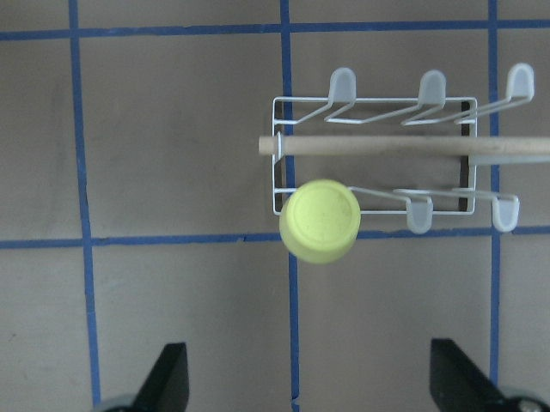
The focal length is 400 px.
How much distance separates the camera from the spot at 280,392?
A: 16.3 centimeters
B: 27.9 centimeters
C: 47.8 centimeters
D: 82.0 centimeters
C

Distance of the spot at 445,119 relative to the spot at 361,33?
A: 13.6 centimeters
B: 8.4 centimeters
A

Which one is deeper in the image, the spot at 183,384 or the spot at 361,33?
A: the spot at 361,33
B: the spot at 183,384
A

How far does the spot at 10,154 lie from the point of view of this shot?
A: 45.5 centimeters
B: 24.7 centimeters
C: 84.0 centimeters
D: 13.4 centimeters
A

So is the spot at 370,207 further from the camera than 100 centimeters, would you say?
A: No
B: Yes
A

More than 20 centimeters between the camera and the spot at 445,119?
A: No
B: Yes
B

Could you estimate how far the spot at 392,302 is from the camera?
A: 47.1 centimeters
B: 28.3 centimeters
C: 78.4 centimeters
A

